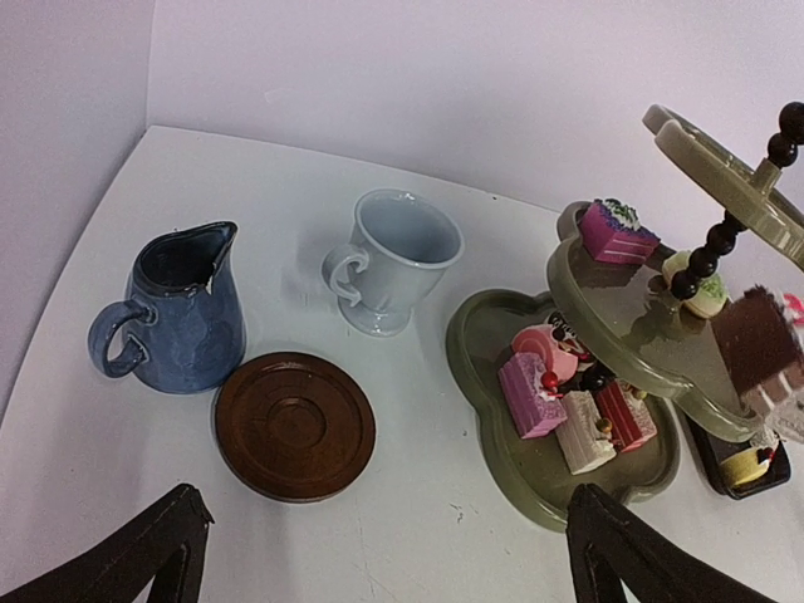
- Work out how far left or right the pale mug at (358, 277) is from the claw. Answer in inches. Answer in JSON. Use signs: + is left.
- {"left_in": 0.9}
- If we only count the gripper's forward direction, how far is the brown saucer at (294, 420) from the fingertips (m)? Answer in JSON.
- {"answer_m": 0.153}
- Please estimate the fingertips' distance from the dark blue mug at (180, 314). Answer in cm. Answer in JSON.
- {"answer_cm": 18.6}
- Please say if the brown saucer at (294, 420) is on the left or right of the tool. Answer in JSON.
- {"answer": "left"}
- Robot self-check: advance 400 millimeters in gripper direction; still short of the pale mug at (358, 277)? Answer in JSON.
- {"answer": false}
